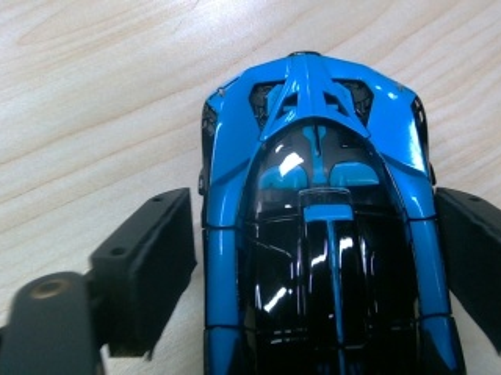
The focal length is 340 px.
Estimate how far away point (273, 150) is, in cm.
8.2
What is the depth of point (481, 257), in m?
0.070
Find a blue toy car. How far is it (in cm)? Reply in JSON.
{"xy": [327, 292], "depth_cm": 7.0}
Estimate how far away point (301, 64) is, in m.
0.088
